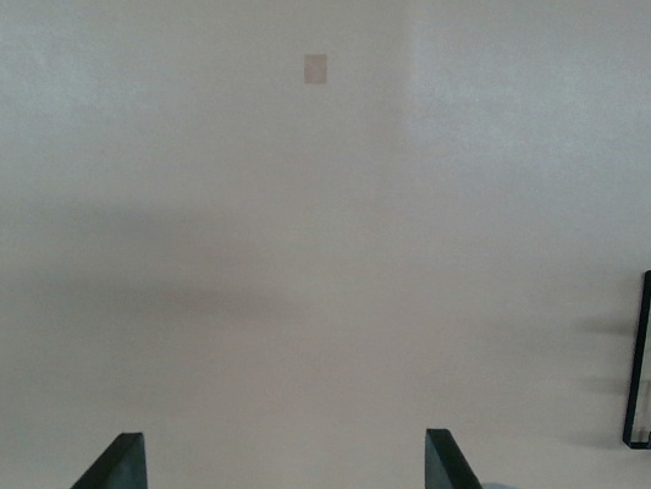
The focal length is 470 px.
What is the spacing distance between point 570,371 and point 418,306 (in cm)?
20.7

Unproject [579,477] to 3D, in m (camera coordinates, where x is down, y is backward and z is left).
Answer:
(0.300, -0.600, -0.327)

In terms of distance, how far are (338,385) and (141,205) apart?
12.48 inches

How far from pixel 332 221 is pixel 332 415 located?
0.796ft

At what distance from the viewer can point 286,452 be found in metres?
0.59

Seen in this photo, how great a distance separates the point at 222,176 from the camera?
532 mm

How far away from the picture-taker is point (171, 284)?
55.5 centimetres

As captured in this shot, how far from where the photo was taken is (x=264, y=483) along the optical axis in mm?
603

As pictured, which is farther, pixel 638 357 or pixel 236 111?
pixel 638 357

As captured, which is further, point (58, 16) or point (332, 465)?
point (332, 465)

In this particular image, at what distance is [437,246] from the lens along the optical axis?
54.6cm

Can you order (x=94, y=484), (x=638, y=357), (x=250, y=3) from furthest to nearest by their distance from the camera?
(x=638, y=357) → (x=250, y=3) → (x=94, y=484)

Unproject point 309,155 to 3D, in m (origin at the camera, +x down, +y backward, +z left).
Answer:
(-0.098, -0.528, 0.018)

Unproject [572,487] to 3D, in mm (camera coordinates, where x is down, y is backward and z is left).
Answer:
(314, -602, -319)

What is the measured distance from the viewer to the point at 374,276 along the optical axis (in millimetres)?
553

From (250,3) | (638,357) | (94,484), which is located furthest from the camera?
(638,357)

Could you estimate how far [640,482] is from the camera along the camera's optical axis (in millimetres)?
601

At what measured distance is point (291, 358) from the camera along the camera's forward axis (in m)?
0.57

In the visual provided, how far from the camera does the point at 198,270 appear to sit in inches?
21.73

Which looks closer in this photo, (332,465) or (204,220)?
(204,220)

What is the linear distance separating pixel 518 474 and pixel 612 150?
411 mm

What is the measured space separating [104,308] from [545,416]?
0.56m

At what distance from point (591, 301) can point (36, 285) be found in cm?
66.0
